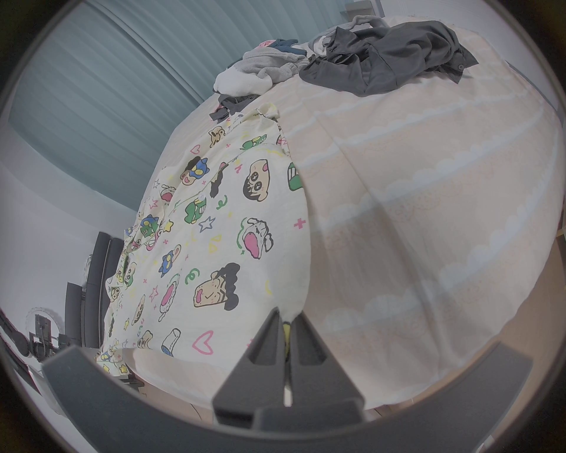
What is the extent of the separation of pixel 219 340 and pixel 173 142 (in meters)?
0.97

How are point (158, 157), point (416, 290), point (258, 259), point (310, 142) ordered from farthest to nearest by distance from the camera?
point (158, 157)
point (310, 142)
point (258, 259)
point (416, 290)

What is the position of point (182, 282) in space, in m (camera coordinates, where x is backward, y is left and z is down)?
(-0.156, 0.120, 0.067)

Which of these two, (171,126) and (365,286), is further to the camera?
(171,126)

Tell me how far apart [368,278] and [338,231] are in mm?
41

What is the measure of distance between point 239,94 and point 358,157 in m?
0.39

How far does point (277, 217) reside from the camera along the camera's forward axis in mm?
129

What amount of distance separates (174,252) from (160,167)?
26.16 inches

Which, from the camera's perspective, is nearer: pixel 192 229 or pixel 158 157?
pixel 192 229

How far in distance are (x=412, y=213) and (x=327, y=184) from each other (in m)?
0.08

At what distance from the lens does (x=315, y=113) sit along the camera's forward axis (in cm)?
19.3

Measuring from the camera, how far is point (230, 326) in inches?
4.26

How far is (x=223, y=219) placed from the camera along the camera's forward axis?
0.536ft

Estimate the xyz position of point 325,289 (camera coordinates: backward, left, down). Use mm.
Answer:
(-102, -31, 44)

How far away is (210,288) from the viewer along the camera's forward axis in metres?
0.13

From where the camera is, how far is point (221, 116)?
1.178 feet

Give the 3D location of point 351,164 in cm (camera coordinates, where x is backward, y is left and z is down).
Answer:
(-13.4, -6.7, -6.0)

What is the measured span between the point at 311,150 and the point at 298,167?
2.7 centimetres

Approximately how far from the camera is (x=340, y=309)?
0.09 m

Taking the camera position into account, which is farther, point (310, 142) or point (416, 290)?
point (310, 142)

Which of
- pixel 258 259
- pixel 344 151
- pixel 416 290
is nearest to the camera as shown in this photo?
pixel 416 290

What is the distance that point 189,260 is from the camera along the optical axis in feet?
0.54

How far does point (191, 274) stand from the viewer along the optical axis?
15.4cm
